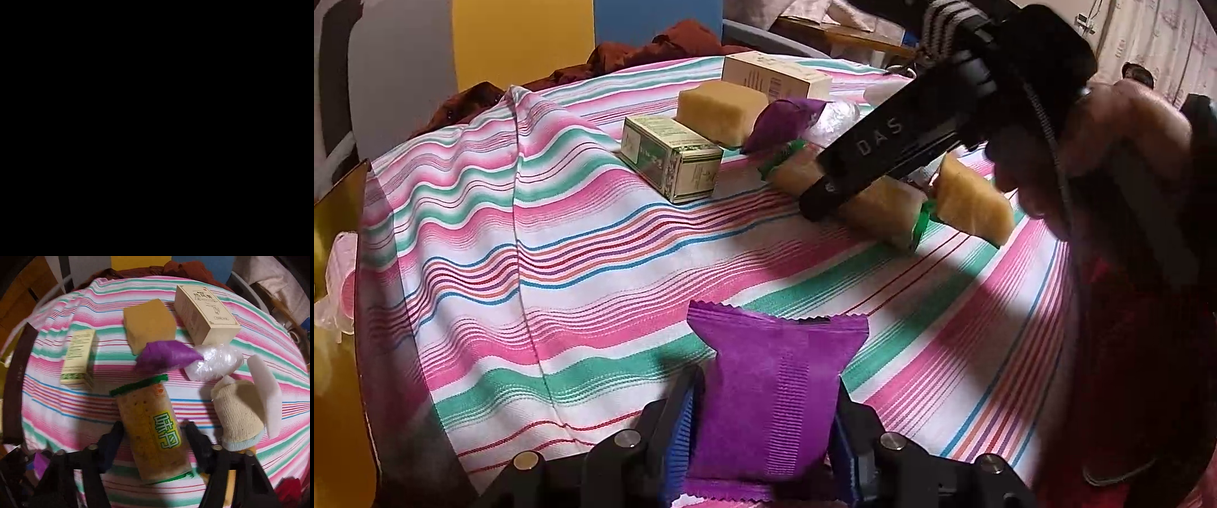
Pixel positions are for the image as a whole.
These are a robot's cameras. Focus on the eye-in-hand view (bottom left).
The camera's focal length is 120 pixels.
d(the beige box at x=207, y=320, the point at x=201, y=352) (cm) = 3.4
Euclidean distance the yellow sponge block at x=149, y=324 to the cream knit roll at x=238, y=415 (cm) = 11.6
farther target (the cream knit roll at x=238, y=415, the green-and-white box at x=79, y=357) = green-and-white box
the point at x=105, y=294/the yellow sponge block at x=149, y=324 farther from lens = point at x=105, y=294
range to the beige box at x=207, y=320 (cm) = 9.0
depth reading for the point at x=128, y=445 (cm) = 10.7
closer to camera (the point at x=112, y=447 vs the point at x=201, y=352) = point at x=112, y=447
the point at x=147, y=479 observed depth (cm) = 8.4
